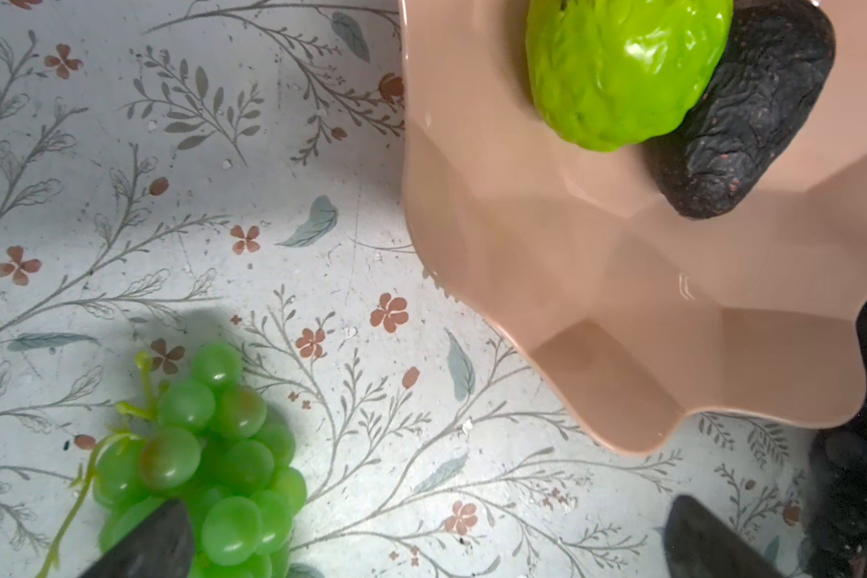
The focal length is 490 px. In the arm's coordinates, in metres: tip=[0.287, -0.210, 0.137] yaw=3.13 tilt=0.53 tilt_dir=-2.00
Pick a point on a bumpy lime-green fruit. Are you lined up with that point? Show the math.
Bumpy lime-green fruit: pixel (629, 17)
Going straight down, the gripper lands at: (359, 373)
Gap right in the picture ≈ 0.080 m
Gap up in the picture ≈ 0.121 m
Picture right, in the arm's axes = (cos(yaw), sin(yaw)) = (cos(3.13), sin(3.13)) = (-1.000, 0.012)
Picture up, in the arm's axes = (-sin(yaw), cos(yaw)) = (-0.012, -1.000)
Move = gap right × picture right + gap up × picture up = 0.080 × (-1.000, 0.012) + 0.121 × (-0.012, -1.000) = (-0.081, -0.120) m
Goal = tip + move = (0.287, -0.210) + (-0.081, -0.120) = (0.206, -0.330) m
Length of the move = √((-0.081)² + (-0.120)²) = 0.145 m
Lined up (within 0.02 m)? 0.145 ≥ 0.02, so no
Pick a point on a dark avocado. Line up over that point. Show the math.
Dark avocado: pixel (706, 161)
Going straight down, the gripper lands at: (359, 373)
Gap right in the picture ≈ 0.135 m
Gap up in the picture ≈ 0.084 m
Picture right, in the arm's axes = (cos(yaw), sin(yaw)) = (cos(3.13), sin(3.13)) = (-1.000, 0.012)
Picture up, in the arm's axes = (-sin(yaw), cos(yaw)) = (-0.012, -1.000)
Move = gap right × picture right + gap up × picture up = 0.135 × (-1.000, 0.012) + 0.084 × (-0.012, -1.000) = (-0.136, -0.082) m
Goal = tip + move = (0.287, -0.210) + (-0.136, -0.082) = (0.151, -0.292) m
Length of the move = √((-0.136)² + (-0.082)²) = 0.159 m
Lined up before moving (within 0.02 m)? 0.159 ≥ 0.02, so no
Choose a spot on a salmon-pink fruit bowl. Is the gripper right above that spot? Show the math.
Salmon-pink fruit bowl: pixel (667, 317)
Going straight down, the gripper lands at: (359, 373)
Gap right in the picture ≈ 0.133 m
Gap up in the picture ≈ 0.023 m
Picture right, in the arm's axes = (cos(yaw), sin(yaw)) = (cos(3.13), sin(3.13)) = (-1.000, 0.012)
Picture up, in the arm's axes = (-sin(yaw), cos(yaw)) = (-0.012, -1.000)
Move = gap right × picture right + gap up × picture up = 0.133 × (-1.000, 0.012) + 0.023 × (-0.012, -1.000) = (-0.133, -0.021) m
Goal = tip + move = (0.287, -0.210) + (-0.133, -0.021) = (0.154, -0.231) m
Length of the move = √((-0.133)² + (-0.021)²) = 0.135 m
Lined up (within 0.02 m)? 0.135 ≥ 0.02, so no
